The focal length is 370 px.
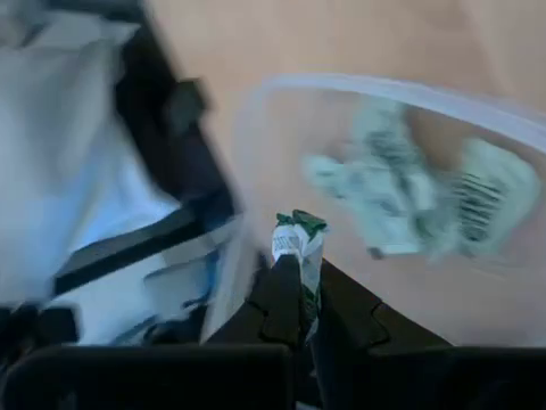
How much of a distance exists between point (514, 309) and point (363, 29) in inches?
5.69

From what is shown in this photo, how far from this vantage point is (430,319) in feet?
0.68

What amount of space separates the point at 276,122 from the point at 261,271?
5.15 inches

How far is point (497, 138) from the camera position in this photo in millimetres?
146

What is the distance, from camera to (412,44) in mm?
154

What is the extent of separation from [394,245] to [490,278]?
0.148 feet

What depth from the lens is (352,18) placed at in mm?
168

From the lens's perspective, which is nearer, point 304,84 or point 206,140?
point 304,84

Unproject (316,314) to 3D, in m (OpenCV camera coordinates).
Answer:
(0.010, 0.026, 0.086)

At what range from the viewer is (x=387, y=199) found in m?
0.18

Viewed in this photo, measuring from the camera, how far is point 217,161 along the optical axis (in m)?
0.30

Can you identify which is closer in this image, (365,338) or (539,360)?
(539,360)

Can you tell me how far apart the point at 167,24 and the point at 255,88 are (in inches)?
3.89

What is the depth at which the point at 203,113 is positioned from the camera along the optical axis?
0.927 feet

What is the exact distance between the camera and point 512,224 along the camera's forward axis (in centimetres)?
15.3

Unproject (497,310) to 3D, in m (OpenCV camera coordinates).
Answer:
(0.106, 0.050, 0.175)

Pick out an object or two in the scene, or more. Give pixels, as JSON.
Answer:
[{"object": "clear tub", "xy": [535, 136]}, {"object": "sachet", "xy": [296, 247]}]

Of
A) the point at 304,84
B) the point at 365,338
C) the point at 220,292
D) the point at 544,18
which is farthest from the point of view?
the point at 220,292
